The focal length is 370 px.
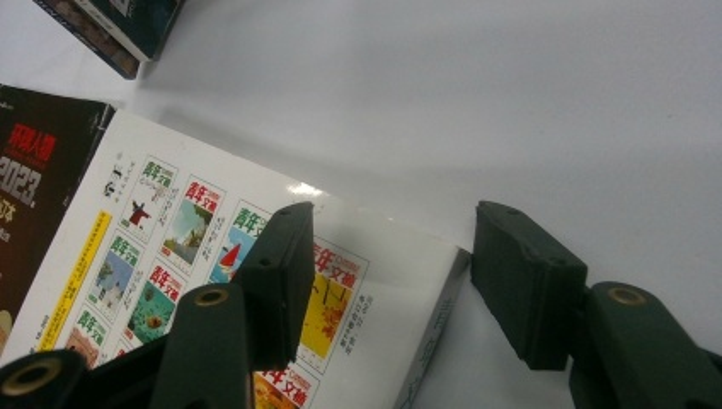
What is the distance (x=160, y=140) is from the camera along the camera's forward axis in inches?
6.44

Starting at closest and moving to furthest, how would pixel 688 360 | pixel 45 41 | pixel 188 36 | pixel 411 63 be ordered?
pixel 688 360, pixel 411 63, pixel 188 36, pixel 45 41

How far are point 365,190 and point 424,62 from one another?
50mm

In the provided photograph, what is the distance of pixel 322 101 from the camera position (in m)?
0.149

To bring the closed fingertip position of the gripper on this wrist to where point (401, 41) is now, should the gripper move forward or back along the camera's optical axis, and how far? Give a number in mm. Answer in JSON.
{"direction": "forward", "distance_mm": 26}

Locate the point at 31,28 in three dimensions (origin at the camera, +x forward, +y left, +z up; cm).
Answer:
(33.5, 29.8, 16.1)

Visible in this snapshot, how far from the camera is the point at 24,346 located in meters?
0.179

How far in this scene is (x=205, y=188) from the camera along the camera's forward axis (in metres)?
0.145

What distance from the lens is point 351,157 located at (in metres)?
0.136

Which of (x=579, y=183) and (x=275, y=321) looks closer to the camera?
(x=275, y=321)

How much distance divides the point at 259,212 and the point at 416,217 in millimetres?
49

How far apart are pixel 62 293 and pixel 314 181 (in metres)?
0.138

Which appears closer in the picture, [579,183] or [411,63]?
[579,183]

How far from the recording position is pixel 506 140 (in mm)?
111

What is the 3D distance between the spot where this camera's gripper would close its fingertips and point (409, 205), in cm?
1.2

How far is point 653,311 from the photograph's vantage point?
60mm

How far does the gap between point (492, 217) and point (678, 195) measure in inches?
1.89

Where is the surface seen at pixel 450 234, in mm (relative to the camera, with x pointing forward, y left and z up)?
(112, -27, -9)

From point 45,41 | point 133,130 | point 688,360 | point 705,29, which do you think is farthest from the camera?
point 45,41

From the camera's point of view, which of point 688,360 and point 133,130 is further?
point 133,130

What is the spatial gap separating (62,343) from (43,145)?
0.515 feet

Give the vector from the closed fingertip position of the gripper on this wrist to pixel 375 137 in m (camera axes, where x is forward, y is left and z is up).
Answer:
(0.021, 0.004, 0.031)

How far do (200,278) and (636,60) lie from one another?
14.7 cm

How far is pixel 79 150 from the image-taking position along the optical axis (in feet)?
0.734

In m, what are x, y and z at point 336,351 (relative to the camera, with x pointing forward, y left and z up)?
(0.109, 0.007, -0.043)

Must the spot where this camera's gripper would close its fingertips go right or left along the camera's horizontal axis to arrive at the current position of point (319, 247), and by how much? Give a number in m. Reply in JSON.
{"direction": "left", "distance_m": 0.020}

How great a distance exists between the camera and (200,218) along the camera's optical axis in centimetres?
14.3
